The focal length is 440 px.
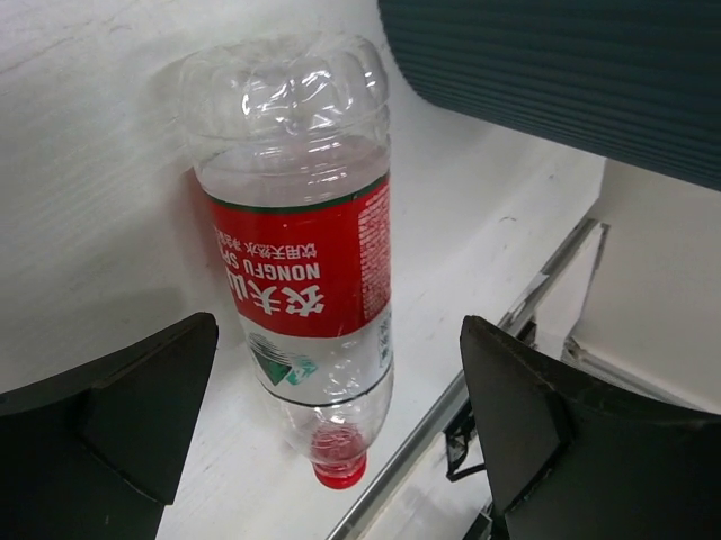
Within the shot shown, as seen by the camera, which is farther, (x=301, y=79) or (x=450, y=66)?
(x=450, y=66)

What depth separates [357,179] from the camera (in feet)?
0.419

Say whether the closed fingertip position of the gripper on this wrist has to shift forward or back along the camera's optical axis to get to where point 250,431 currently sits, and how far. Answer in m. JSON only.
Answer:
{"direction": "forward", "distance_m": 0.089}

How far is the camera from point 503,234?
38.8 cm

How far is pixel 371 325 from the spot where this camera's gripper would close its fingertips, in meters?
0.019

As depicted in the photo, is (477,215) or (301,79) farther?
(477,215)

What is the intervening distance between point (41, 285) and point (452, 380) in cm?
38.3

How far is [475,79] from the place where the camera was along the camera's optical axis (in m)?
0.185

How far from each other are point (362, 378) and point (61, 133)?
5.07 inches

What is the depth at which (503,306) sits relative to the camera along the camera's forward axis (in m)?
0.465

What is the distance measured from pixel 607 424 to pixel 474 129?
0.829 feet

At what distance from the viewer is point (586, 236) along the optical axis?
2.055 feet

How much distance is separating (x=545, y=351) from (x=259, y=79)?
0.710 metres

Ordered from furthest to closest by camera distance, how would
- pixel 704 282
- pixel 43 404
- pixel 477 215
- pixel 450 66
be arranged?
pixel 704 282 → pixel 477 215 → pixel 450 66 → pixel 43 404

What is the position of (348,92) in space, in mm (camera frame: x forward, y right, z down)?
(120, -1, -49)

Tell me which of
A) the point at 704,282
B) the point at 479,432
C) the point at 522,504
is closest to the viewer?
the point at 522,504

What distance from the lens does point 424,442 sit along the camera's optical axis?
45.7 centimetres

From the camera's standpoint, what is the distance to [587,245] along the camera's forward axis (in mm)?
633

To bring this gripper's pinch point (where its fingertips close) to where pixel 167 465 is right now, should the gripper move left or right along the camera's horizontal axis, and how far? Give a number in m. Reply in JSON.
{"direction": "left", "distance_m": 0.042}

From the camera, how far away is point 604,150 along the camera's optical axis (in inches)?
6.85

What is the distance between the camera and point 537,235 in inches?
17.96

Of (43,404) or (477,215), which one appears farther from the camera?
(477,215)

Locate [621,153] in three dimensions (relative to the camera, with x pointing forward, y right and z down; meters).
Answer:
(0.169, 0.104, -0.047)

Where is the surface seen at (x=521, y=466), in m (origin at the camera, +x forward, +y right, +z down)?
(0.096, 0.037, 0.042)

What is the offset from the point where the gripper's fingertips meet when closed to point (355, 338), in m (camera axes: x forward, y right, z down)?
(0.011, 0.007, 0.006)

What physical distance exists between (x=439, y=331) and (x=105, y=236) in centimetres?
28.3

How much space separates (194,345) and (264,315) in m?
0.027
